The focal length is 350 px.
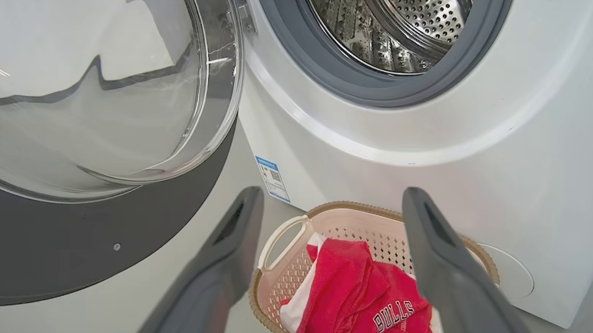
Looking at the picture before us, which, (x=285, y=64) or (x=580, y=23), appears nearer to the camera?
(x=580, y=23)

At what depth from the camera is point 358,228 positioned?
1.830ft

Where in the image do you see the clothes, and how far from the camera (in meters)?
[357, 305], 0.399 meters

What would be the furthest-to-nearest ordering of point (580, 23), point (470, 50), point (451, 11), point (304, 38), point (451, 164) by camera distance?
point (451, 11), point (304, 38), point (451, 164), point (470, 50), point (580, 23)

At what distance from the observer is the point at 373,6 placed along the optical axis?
67.9cm

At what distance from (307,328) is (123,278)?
0.49 meters

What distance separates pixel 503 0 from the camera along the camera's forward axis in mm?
284

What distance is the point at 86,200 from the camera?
0.34 meters

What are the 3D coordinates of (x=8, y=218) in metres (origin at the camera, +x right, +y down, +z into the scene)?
(-0.223, 0.040, 0.283)

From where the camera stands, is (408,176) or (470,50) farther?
(408,176)

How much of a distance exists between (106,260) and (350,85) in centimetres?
34.4

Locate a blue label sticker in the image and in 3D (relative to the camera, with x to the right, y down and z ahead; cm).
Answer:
[272,176], at (-4.8, 2.1, 72.7)

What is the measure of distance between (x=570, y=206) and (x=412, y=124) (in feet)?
0.62

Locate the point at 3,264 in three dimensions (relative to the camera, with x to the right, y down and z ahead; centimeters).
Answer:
(-22.5, 7.5, 28.3)

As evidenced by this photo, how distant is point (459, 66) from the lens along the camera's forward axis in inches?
13.57

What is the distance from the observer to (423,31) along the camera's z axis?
2.221 ft

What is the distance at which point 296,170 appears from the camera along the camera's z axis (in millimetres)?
649

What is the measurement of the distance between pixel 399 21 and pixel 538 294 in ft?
1.76

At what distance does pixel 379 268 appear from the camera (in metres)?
0.45
